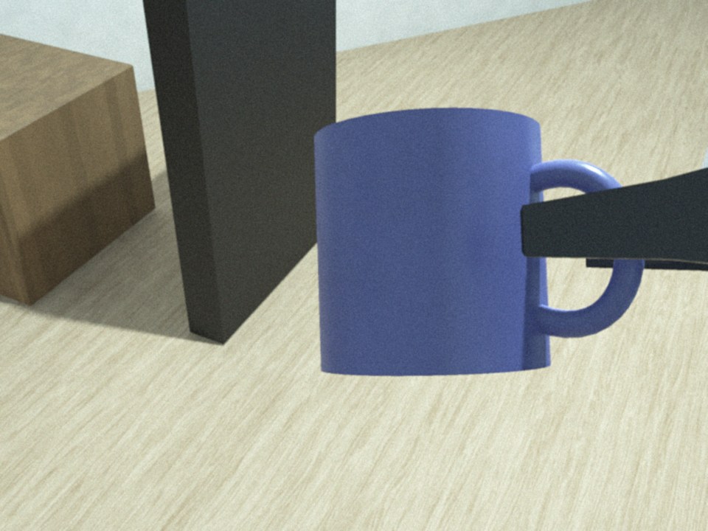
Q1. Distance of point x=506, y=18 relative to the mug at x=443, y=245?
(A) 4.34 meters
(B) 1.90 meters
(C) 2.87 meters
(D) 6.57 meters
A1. C

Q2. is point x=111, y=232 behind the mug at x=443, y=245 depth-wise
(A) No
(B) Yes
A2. B

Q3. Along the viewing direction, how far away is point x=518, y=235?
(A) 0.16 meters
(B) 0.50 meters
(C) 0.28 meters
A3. C

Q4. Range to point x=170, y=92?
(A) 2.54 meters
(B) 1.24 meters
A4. B

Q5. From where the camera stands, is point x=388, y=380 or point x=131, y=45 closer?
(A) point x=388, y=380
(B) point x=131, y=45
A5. A

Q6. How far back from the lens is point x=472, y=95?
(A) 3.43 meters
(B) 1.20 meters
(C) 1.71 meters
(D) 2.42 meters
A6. D

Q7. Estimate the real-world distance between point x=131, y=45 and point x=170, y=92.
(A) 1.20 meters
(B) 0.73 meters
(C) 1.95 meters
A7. A

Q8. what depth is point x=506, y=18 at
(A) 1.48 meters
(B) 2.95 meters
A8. B

